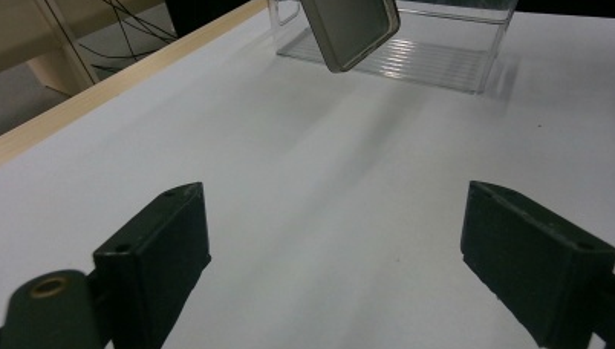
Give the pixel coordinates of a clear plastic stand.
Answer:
(412, 54)

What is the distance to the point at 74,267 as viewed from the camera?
0.222 meters

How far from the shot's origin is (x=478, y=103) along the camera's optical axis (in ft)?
1.061

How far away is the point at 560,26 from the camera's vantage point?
0.424 m

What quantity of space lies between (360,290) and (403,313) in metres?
0.027

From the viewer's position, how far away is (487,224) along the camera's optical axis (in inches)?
3.50

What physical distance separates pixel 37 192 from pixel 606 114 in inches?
19.77

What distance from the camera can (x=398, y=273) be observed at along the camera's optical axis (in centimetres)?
20.4

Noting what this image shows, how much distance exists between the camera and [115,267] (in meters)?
0.065

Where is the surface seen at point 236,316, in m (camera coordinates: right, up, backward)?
(-0.041, -0.082, -0.191)

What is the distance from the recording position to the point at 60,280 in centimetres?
6.3

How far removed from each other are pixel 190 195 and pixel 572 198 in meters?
0.262

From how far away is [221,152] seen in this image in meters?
0.299

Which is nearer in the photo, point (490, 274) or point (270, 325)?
point (490, 274)

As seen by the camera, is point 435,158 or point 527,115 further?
point 527,115

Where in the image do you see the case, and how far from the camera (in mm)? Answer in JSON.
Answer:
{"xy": [351, 28], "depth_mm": 228}

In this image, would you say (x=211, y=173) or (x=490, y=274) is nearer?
(x=490, y=274)

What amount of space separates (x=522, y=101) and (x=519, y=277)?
30.3cm

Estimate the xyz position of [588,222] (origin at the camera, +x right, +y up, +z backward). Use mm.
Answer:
(186, -32, -217)
